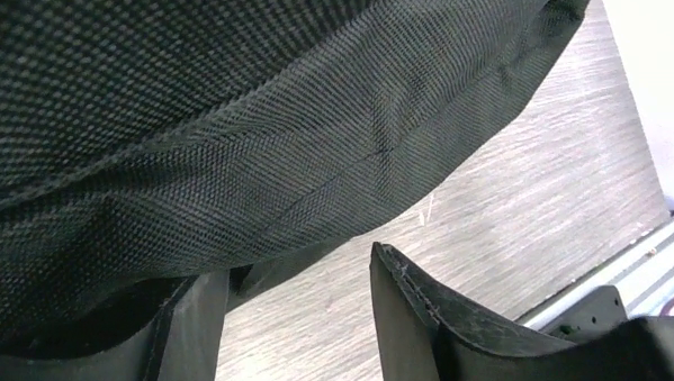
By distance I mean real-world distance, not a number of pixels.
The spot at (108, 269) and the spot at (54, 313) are 1.2 cm apart.
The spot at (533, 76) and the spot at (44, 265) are 16.7 cm apart.
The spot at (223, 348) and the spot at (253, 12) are 20.7 cm apart.
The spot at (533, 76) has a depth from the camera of 18.1 cm.
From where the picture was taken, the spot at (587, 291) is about 42.9 cm away.
